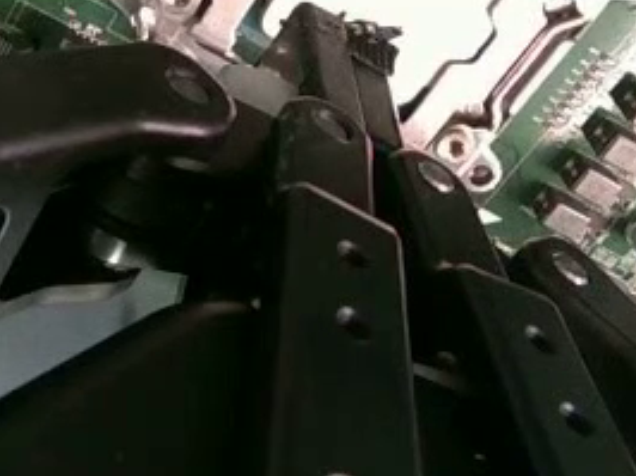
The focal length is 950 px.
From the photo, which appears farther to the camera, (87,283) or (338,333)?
(87,283)

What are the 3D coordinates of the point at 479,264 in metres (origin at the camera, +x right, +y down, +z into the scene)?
(0.018, 0.003, 0.112)

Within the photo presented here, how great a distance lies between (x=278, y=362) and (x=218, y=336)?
0.037 feet

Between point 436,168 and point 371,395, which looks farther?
point 436,168

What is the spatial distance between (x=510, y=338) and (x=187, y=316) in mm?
31

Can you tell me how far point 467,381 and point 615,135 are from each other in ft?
0.438

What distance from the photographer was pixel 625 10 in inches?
7.89

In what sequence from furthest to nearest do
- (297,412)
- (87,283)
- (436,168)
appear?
(436,168)
(87,283)
(297,412)

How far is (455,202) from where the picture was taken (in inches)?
4.90

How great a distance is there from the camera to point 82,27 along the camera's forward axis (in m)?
0.195

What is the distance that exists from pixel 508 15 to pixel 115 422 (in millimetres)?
144

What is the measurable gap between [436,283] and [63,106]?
4.4 centimetres

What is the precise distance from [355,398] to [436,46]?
0.131 metres

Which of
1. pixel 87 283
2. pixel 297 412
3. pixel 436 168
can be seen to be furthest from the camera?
pixel 436 168

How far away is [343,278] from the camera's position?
90 millimetres

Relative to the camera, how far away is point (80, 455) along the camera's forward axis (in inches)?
2.73

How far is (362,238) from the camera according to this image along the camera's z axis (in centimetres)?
9.8

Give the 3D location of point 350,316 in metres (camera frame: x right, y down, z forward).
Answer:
(0.003, 0.007, 0.087)

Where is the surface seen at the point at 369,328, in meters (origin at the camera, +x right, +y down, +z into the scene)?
(0.004, 0.008, 0.086)

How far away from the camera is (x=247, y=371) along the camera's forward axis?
0.272ft

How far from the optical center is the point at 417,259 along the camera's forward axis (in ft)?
0.362

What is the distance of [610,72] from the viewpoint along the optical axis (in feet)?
0.686

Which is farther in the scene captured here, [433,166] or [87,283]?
[433,166]
